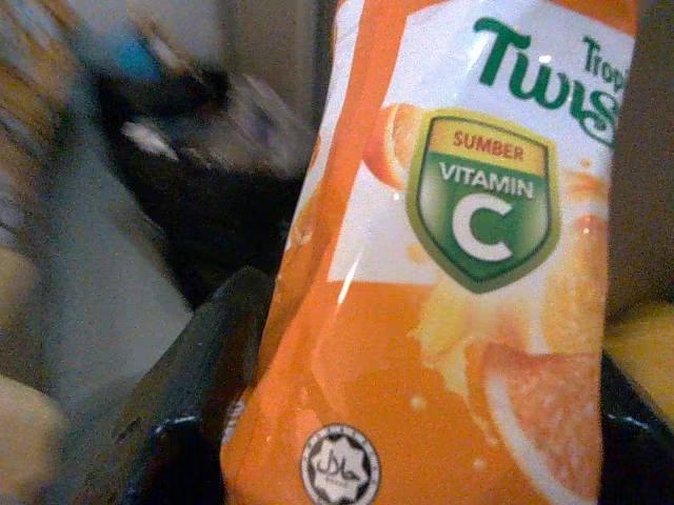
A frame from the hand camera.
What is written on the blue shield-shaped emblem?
The shield is green, and it reads "Sumber Vitamin C".
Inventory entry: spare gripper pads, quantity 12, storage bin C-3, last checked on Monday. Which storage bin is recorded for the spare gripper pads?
The spare gripper pads are recorded in storage bin C-3.
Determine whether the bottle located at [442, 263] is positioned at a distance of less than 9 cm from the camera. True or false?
true
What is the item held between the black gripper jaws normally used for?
Holding a beverage for drinking
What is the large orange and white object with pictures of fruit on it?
A Tropicana Twister drink bottle
